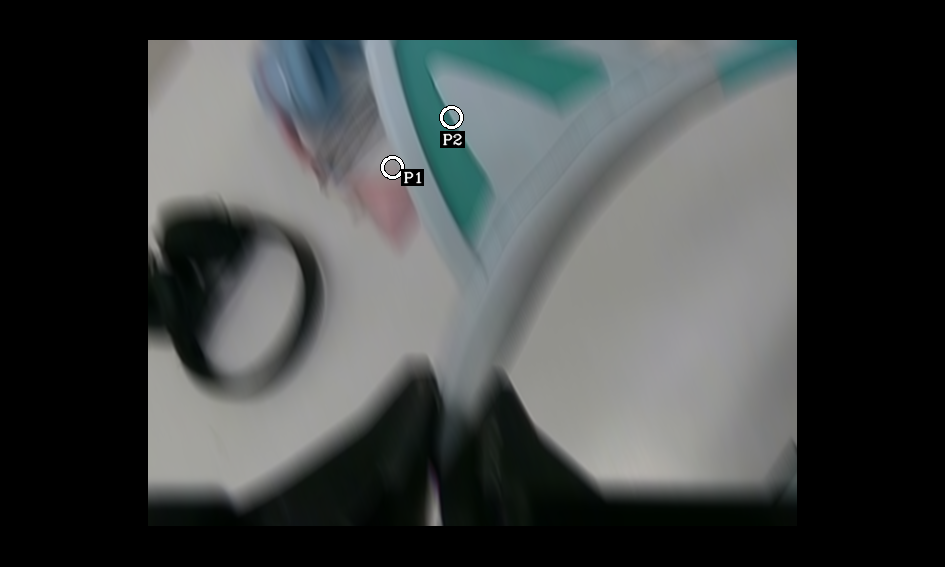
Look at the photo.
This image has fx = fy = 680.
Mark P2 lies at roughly 11.4 cm from the camera.
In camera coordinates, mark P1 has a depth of 58.5 cm.
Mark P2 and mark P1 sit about 48.0 cm from each other.
